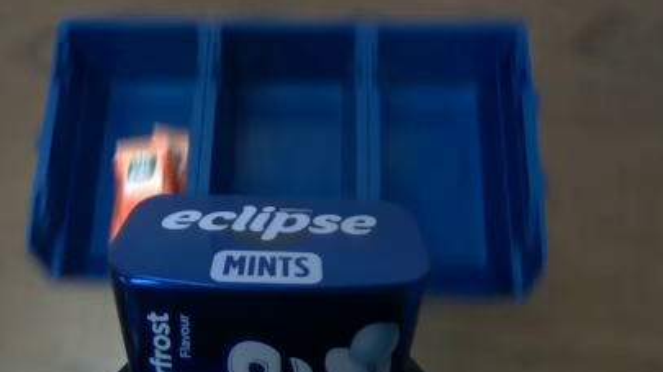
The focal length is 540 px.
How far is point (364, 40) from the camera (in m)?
0.33
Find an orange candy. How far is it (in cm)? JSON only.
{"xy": [148, 167], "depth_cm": 34.5}
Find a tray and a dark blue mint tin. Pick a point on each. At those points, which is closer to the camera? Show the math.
Tray: at (526, 166), depth ≈ 31.2 cm
Dark blue mint tin: at (270, 313), depth ≈ 5.8 cm
Comparison: 5.8 < 31.2
Closer: dark blue mint tin
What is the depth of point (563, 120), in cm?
40.2
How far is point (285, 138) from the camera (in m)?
0.40
